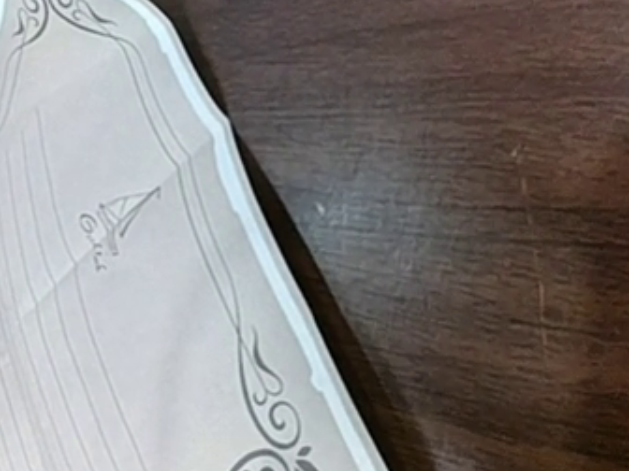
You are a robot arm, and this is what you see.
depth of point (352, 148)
around 4.9 inches
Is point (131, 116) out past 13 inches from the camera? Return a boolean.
false
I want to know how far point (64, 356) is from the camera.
around 7.0 inches
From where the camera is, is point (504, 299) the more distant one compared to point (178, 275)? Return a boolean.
false
